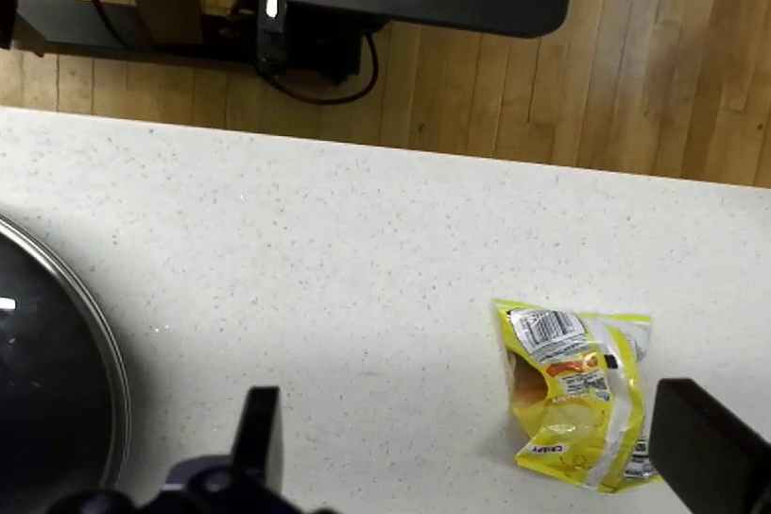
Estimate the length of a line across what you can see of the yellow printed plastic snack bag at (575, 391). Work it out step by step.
Physical span ≈ 12.2 cm
Edge pixels: (572, 312), (580, 485)
Apparent span = √((580 - 572)² + (485 - 312)²) = 173 px
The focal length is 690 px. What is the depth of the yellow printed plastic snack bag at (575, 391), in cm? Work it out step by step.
Distance = focal length × physical span / apparent span = 690 × 12.2 / 173 = 48.7 cm
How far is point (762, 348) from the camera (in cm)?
55.3
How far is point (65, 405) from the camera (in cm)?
47.0
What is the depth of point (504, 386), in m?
0.525
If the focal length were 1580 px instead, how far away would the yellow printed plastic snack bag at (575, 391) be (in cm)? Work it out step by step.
Distance = focal length × physical span / apparent span = 1580 × 12.2 / 173 = 111.4 cm
